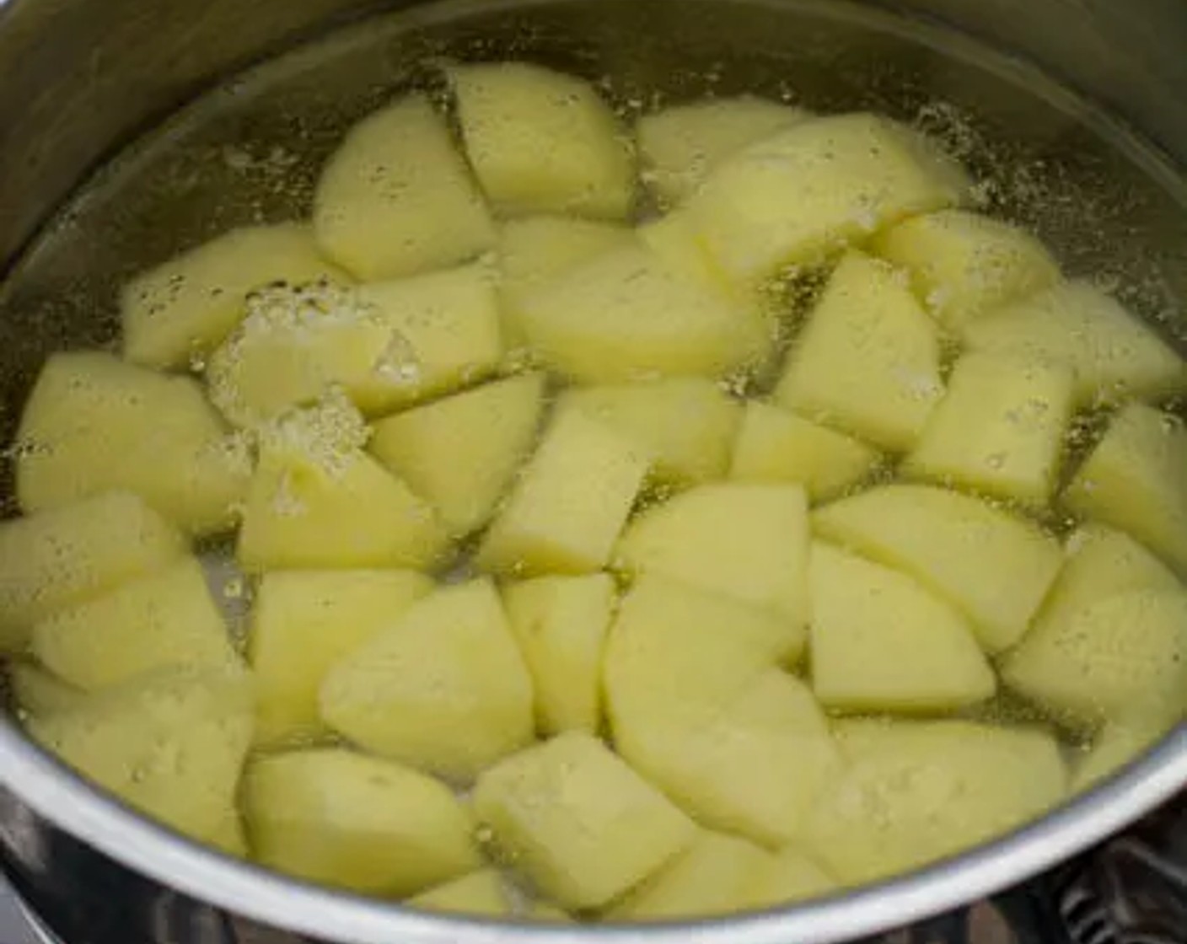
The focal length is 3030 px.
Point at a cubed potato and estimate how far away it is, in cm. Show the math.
Pixel: (819, 191)
Endpoints: (698, 227), (945, 158)
Size in the image = √((945 − 698)² + (227 − 158)²) = 256 px
Actual size ≈ 4.8 cm
Depth = focal length × actual size ÷ size in the image = 3030 × 4.8 ÷ 256 = 56.8 cm
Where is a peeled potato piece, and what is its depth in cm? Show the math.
Pixel: (927, 792)
Endpoints: (806, 830), (1058, 754)
Size in the image = √((1058 − 806)² + (830 − 754)²) = 263 px
Actual size ≈ 4.3 cm
Depth = focal length × actual size ÷ size in the image = 3030 × 4.3 ÷ 263 = 49.5 cm
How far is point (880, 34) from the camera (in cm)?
62.7
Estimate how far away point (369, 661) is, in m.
0.510
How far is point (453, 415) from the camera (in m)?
0.549
